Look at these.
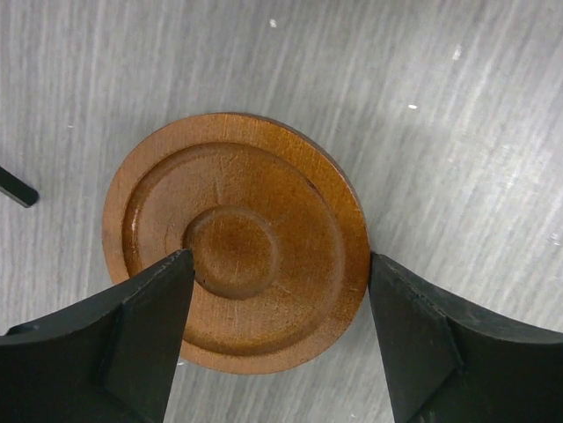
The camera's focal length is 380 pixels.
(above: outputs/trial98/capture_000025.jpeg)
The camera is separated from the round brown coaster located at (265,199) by 145 mm.
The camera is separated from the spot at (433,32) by 127 mm.
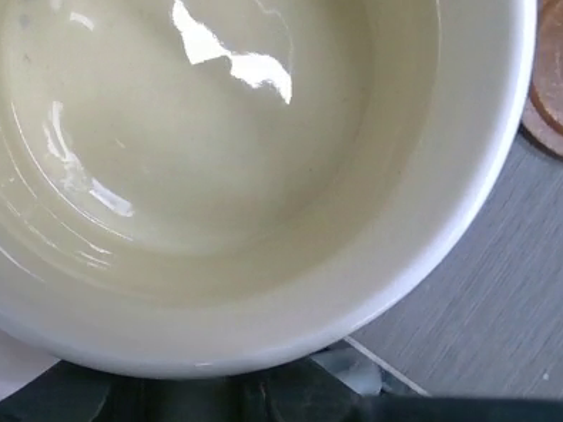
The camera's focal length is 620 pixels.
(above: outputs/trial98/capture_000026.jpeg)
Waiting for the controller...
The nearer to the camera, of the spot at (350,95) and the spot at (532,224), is the spot at (350,95).
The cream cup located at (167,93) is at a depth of 128 mm.
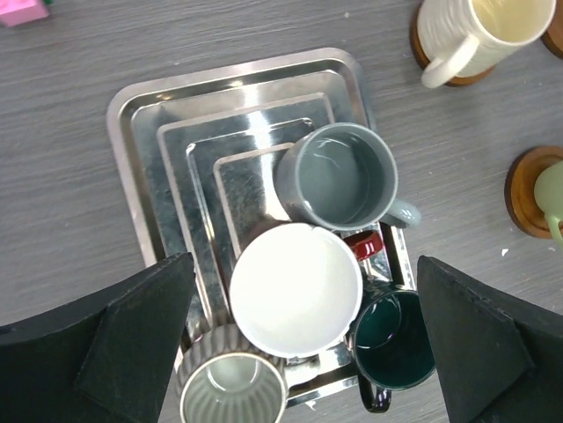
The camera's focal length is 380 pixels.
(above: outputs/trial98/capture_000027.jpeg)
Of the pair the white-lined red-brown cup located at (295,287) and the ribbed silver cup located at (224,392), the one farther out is the ribbed silver cup.
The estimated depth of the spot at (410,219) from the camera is 330 mm.
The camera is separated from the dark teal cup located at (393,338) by 396 mm.
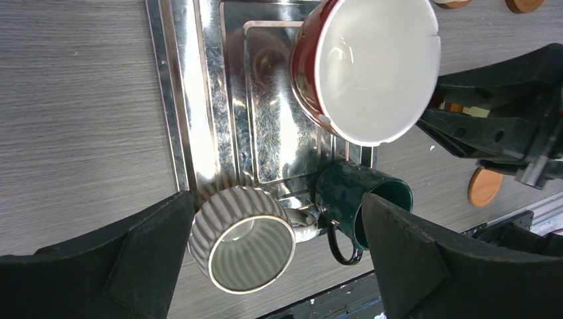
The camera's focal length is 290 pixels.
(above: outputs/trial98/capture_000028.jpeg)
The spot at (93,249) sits 72 mm from the camera.
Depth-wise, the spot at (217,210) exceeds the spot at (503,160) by 68 mm.
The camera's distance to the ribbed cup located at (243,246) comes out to 320 mm.
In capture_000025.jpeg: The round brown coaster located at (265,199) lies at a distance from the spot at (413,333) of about 72 mm.
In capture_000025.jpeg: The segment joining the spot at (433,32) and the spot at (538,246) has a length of 86 mm.
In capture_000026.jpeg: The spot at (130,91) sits 127 mm from the camera.
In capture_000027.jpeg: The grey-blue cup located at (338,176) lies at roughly 402 mm from the camera.
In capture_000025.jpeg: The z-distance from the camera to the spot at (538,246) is 139 mm.
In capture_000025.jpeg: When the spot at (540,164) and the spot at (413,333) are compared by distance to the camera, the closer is the spot at (413,333).
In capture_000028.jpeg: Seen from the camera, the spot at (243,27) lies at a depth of 284 mm.
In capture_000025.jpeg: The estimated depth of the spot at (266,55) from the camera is 138 mm.
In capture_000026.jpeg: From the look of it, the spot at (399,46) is 113 mm from the camera.
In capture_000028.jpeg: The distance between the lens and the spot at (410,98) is 224 mm.
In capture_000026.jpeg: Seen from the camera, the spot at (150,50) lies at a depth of 128 mm.
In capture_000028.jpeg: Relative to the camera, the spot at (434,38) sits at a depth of 209 mm.
